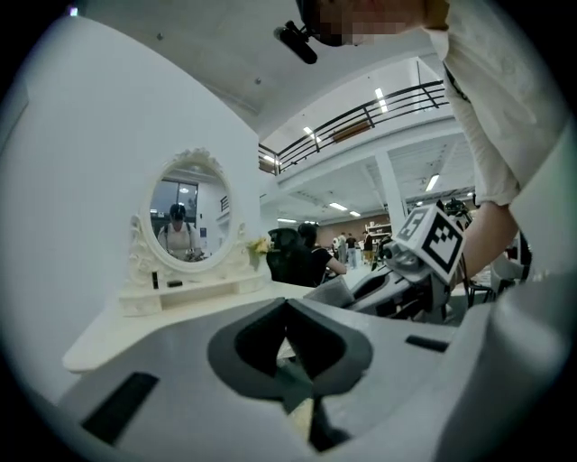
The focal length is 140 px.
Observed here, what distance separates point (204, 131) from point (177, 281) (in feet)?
3.23

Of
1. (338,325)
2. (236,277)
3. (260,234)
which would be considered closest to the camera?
(338,325)

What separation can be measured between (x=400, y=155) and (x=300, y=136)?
97.80 inches

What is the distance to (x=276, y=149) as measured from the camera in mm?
3610

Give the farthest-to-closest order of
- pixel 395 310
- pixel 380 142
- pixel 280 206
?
pixel 280 206 → pixel 380 142 → pixel 395 310

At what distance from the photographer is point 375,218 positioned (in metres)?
4.70

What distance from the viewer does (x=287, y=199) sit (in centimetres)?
383.6

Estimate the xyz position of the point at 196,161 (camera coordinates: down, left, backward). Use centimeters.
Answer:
(-43.6, 57.5, -71.1)

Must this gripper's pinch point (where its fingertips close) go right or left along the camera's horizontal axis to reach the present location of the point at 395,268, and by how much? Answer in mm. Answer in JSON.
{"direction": "right", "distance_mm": 137}

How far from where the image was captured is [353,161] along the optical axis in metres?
2.21

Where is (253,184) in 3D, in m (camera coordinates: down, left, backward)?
(-0.376, 0.283, -1.073)

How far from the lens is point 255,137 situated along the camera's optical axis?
1.21m

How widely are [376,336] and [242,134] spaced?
4.651ft

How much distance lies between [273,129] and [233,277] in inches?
133.05

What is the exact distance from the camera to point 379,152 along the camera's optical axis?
1877mm

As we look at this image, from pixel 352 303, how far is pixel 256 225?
94.1 centimetres

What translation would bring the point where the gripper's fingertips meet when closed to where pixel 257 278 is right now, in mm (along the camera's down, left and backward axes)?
(256, 204, -721)

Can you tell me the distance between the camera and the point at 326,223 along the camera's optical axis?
503.1 cm

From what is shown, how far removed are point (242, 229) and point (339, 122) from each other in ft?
11.04

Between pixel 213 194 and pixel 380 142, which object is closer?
pixel 213 194

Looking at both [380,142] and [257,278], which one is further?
[380,142]

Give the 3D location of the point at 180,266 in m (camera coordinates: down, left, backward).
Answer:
(0.194, 0.566, -0.596)

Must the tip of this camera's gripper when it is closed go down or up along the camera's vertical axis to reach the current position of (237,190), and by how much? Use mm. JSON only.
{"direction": "up", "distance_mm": 337}

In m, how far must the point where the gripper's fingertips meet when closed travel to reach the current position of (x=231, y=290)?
0.74

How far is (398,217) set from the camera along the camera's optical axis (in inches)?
66.94

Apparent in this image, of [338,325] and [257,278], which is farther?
[257,278]

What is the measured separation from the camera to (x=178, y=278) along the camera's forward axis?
22.43 inches
